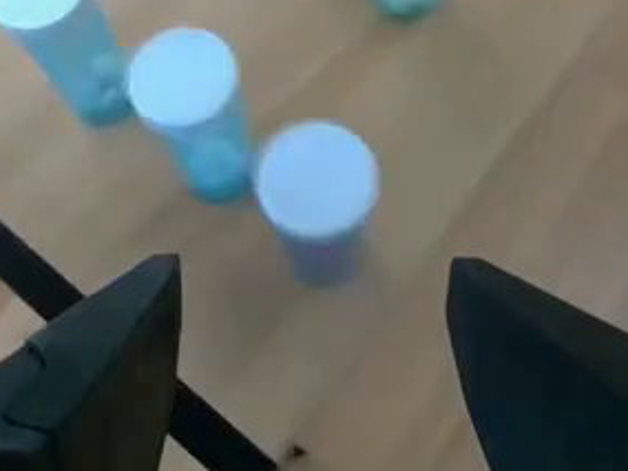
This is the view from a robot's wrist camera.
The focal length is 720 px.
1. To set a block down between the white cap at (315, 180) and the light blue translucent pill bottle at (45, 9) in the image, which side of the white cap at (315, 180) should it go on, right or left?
left
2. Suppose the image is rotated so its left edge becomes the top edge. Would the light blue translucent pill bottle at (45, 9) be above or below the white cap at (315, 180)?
above
